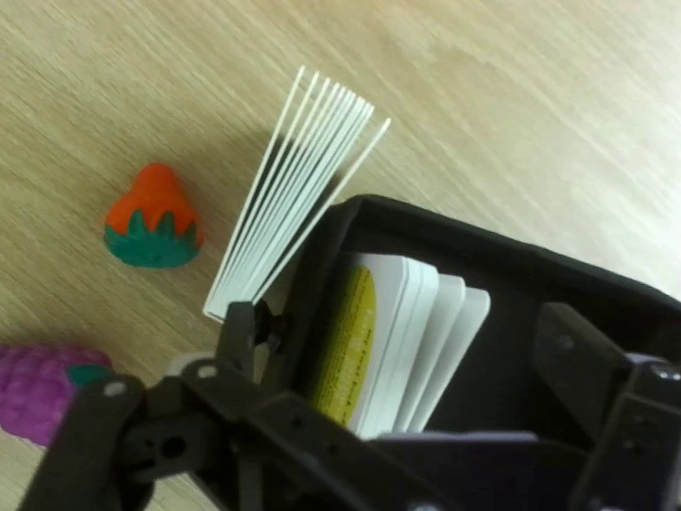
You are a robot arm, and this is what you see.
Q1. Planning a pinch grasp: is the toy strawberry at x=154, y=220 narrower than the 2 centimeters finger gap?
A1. no

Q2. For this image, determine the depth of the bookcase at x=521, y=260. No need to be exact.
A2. about 24 centimeters

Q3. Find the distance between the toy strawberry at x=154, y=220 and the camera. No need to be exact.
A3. about 22 centimeters

